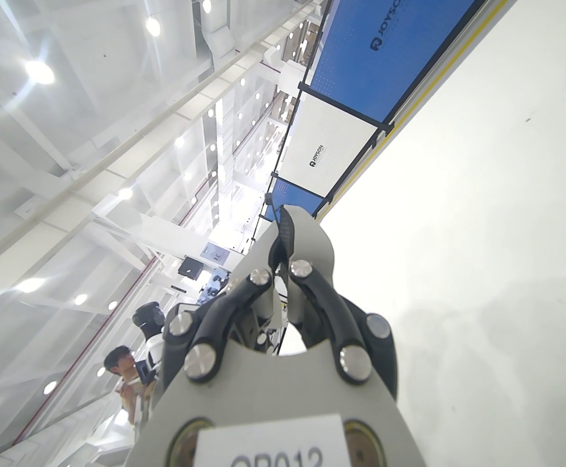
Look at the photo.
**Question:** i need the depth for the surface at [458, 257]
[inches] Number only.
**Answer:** 7.1

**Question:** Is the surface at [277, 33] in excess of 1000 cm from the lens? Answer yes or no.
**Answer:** No

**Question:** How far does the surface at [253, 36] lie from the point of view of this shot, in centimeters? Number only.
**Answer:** 650.4

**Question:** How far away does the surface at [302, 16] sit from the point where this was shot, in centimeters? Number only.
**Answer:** 700.5

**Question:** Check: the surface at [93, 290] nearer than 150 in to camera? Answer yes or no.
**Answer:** No

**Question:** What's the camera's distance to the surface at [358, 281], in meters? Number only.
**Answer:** 0.329

